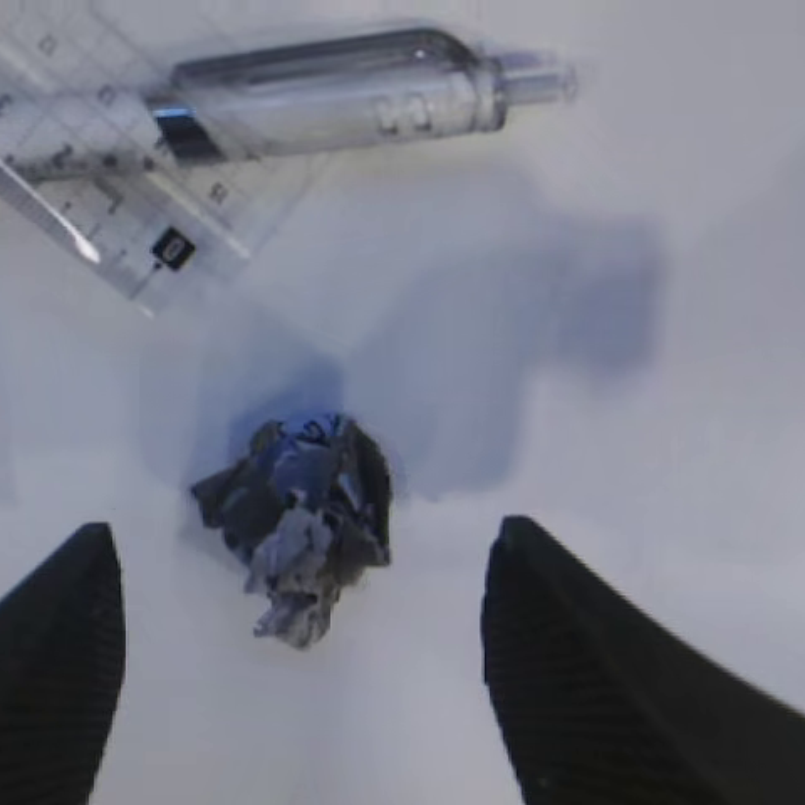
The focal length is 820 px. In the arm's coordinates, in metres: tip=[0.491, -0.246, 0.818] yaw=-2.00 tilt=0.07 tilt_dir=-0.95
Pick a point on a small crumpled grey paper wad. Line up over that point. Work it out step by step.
Small crumpled grey paper wad: at (301, 524)
Going straight down, the gripper lands at: (298, 543)
Error right in the image ≈ 0.001 m
Error up in the image ≈ 0.003 m
Image right, in the arm's axes = (cos(yaw), sin(yaw)) = (cos(-2.00), sin(-2.00)) = (-0.416, -0.909)
Image up, in the arm's axes = (-sin(yaw), cos(yaw)) = (0.909, -0.416)
Move = error right · image right + error up · image up = 0.001 · (-0.416, -0.909) + 0.003 · (0.909, -0.416) = (0.002, -0.002) m
Target = tip + move = (0.491, -0.246) + (0.002, -0.002) = (0.493, -0.248) m
Distance to move = √(0.002² + (-0.002)²) = 0.003 m
Lined up before moving (within 0.02 m)? 0.003 < 0.02, so yes
